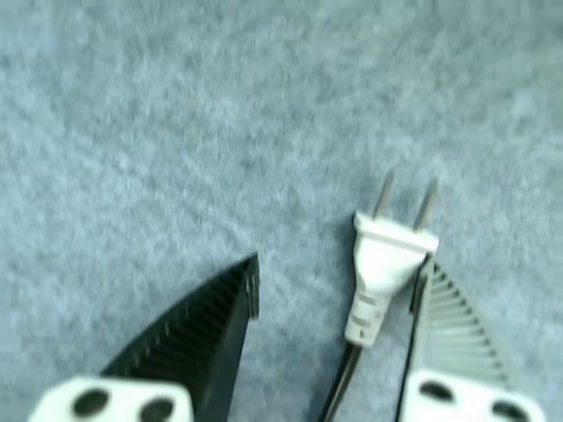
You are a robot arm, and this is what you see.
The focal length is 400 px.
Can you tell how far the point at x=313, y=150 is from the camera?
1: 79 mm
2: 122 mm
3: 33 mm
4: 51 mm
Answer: 2: 122 mm
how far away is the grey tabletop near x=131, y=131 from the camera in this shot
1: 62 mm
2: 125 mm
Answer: 2: 125 mm
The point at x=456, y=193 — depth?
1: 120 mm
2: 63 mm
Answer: 1: 120 mm
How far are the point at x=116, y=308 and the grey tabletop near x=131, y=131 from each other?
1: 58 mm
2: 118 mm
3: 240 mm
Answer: 1: 58 mm
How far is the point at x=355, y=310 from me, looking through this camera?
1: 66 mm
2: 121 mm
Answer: 2: 121 mm
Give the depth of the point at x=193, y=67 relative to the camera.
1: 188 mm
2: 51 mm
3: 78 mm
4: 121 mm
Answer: 4: 121 mm
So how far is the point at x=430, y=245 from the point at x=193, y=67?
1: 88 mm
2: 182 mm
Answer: 1: 88 mm
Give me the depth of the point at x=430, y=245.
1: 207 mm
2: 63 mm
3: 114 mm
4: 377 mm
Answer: 3: 114 mm
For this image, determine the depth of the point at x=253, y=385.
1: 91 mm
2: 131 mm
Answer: 2: 131 mm
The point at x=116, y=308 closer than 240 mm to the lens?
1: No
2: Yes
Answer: 2: Yes
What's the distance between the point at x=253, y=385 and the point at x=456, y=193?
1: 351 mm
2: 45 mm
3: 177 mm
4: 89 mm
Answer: 4: 89 mm
